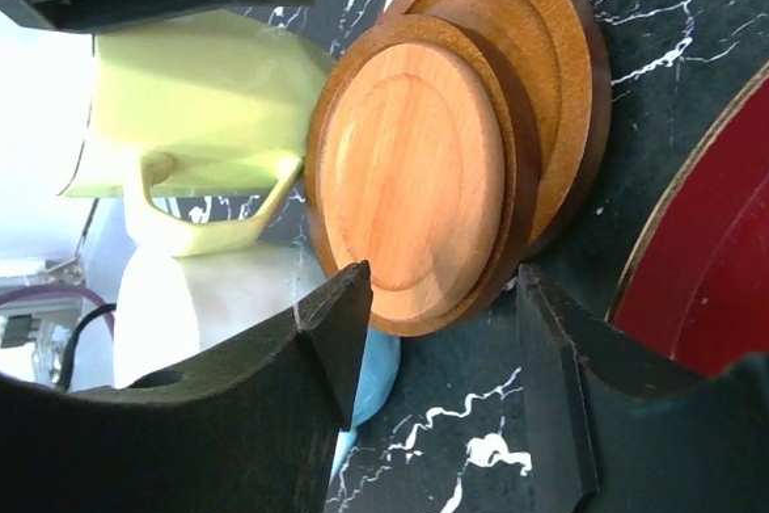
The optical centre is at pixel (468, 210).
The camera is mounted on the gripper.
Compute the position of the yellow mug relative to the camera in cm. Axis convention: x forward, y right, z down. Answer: (19.8, -9.1, -4.6)
